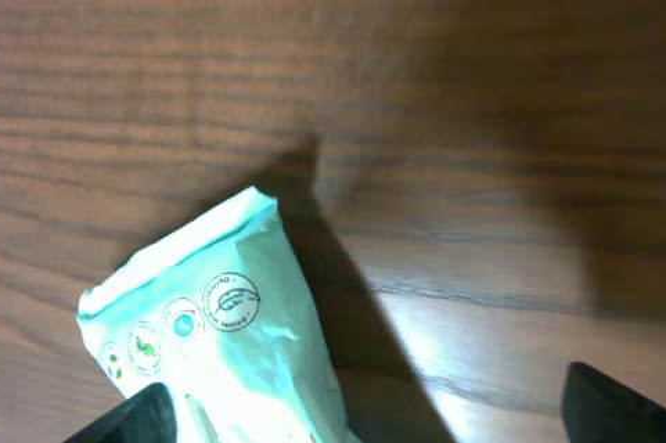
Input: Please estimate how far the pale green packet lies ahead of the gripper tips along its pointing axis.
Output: 21 mm
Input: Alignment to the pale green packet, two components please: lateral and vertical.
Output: left 39 mm; up 8 mm
